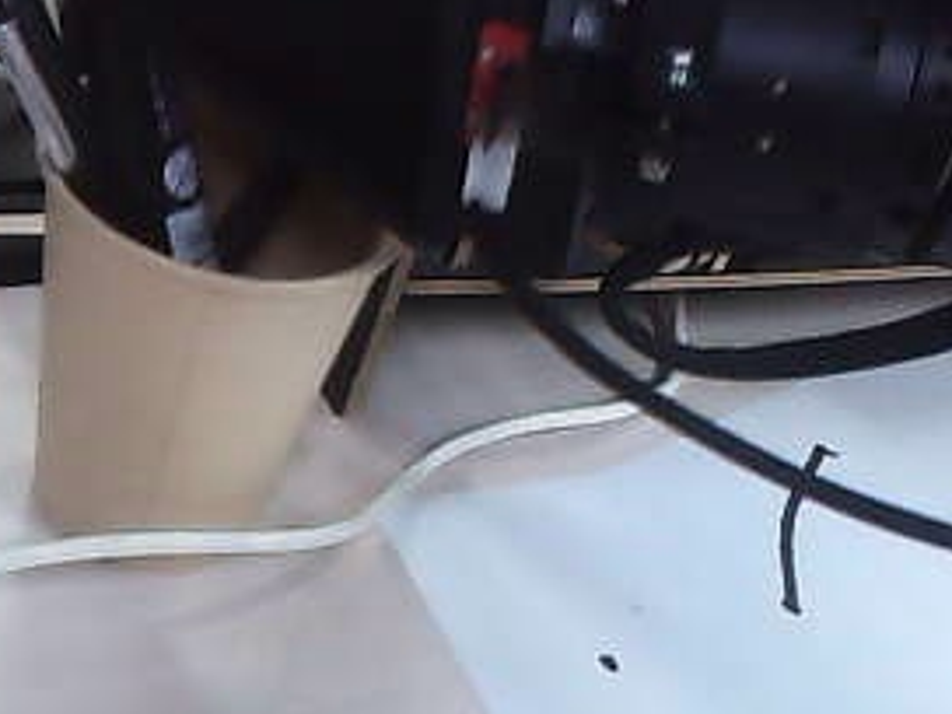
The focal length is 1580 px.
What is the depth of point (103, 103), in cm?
29.4
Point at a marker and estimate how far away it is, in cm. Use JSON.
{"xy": [33, 82], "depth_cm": 28.8}
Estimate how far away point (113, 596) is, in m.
0.352
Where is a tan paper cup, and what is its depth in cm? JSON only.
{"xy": [197, 376], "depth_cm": 32.1}
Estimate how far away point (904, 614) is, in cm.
43.4
